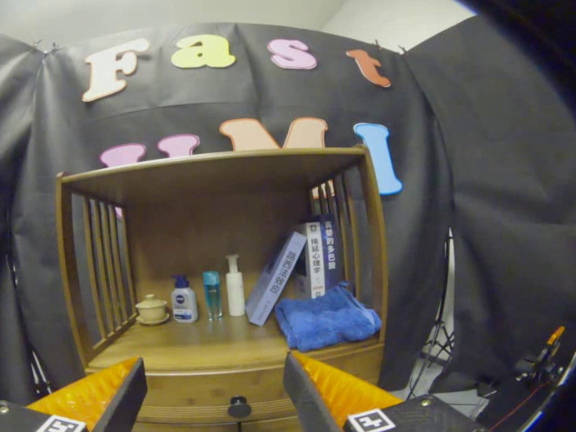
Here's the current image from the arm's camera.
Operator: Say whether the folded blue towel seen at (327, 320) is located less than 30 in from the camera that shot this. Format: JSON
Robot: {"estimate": true}
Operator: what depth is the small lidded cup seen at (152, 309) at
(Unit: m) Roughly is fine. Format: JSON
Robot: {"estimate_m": 0.57}
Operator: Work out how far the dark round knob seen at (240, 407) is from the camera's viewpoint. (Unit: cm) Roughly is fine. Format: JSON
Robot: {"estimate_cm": 33}
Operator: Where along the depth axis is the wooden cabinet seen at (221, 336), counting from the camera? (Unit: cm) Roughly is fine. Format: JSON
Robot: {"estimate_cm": 51}
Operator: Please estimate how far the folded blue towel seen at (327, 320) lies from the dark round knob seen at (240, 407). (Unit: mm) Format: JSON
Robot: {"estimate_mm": 225}
